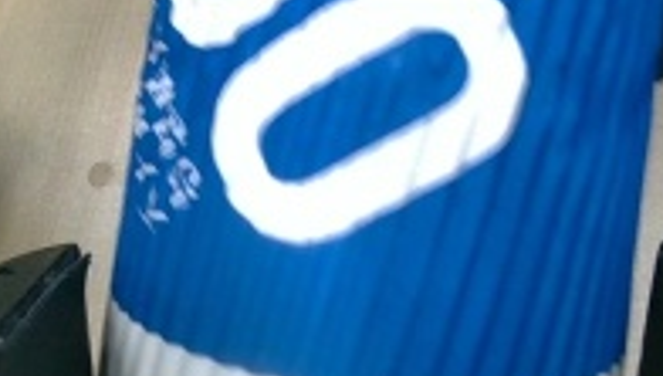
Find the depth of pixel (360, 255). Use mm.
It's 65 millimeters away.

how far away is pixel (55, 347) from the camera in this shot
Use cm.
8.1 centimeters or so.

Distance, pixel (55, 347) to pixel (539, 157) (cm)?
Best guess: 5.6 centimeters.

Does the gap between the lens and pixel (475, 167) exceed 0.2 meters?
no

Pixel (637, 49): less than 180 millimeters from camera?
yes

